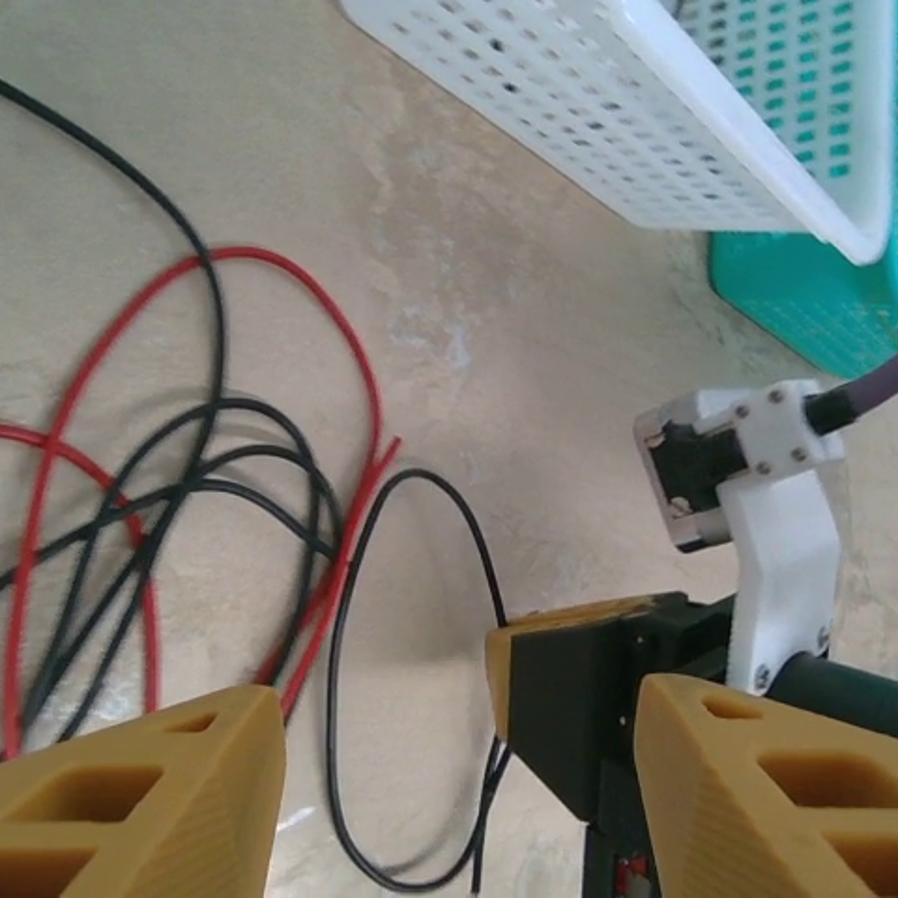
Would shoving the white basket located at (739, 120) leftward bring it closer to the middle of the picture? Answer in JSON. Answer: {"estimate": "yes"}
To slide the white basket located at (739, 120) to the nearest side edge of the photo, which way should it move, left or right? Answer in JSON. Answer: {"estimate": "right"}
